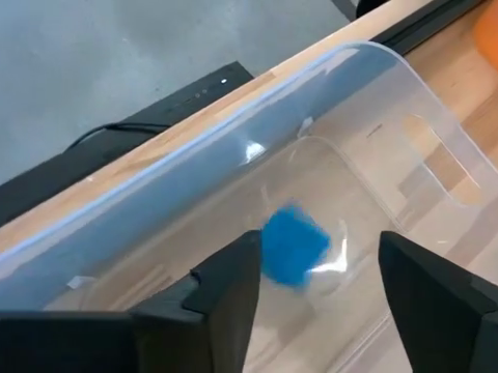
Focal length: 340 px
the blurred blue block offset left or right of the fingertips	left: 11 millimetres
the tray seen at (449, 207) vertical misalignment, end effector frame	down: 35 millimetres
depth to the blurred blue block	154 millimetres
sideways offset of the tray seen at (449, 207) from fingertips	right: 95 millimetres
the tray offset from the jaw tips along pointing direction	115 millimetres
